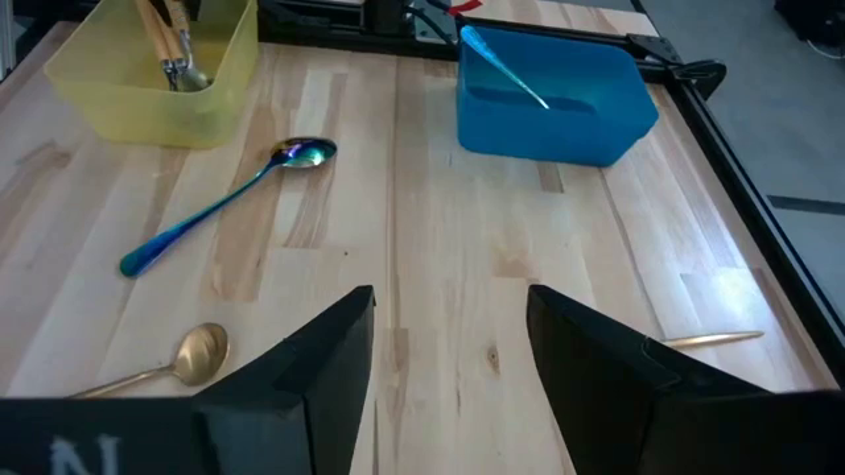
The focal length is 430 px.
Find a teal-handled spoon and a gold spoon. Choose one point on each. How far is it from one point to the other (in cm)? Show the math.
Teal-handled spoon: at (304, 152), depth ≈ 38.2 cm
Gold spoon: at (203, 348), depth ≈ 27.5 cm
Gap across the image ≈ 15.1 cm
Depth gap = 38.2 − 27.5 = 10.7 cm
Straight-line distance = √(gap across the image² + depth gap²) = √(15.1² + 10.7²) = 18.5 cm
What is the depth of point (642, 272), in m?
0.37
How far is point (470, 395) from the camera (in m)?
0.29
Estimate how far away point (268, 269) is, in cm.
32.5
